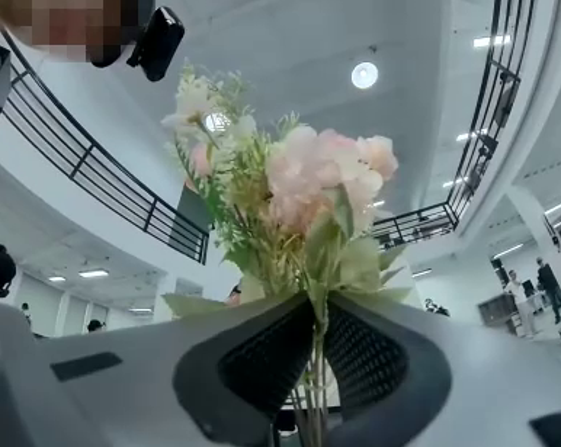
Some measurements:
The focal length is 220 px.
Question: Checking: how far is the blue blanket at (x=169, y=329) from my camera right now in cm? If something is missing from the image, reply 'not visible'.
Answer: not visible

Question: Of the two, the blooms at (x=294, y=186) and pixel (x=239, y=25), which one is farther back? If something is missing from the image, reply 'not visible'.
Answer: pixel (x=239, y=25)

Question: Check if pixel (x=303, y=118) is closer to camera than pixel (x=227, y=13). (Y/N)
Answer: N

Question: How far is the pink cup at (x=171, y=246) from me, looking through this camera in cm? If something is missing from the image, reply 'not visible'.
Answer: not visible

